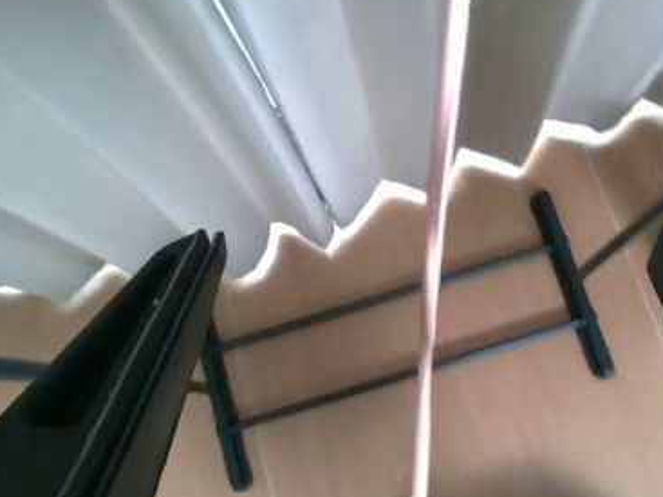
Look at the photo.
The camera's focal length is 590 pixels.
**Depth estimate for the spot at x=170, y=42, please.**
Estimated at 63.7 cm.

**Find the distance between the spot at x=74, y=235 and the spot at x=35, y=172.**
Roughly 22.4 cm.

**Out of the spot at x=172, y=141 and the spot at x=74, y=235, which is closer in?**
The spot at x=172, y=141.

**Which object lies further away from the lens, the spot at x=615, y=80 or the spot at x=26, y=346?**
That would be the spot at x=26, y=346.

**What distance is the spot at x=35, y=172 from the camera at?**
Depth: 80.7 cm.

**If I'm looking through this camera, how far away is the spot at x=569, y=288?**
Estimated at 116.4 cm.

